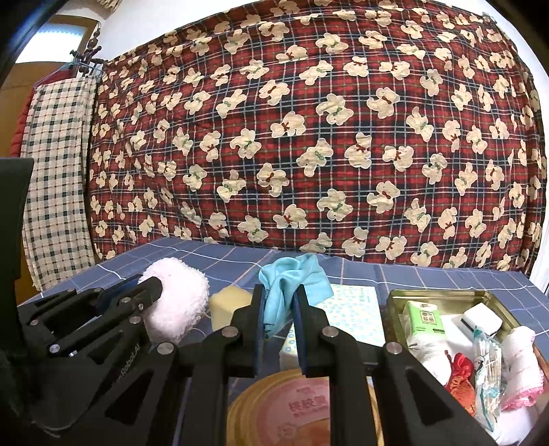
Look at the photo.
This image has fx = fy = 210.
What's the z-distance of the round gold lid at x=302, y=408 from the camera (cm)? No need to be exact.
10
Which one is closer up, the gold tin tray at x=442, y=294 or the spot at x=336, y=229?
gold tin tray at x=442, y=294
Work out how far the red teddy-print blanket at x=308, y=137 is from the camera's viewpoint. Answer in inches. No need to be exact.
16
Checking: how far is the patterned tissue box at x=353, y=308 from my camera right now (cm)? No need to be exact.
20
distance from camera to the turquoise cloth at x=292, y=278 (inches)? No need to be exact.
5
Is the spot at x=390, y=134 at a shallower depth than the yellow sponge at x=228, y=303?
No.
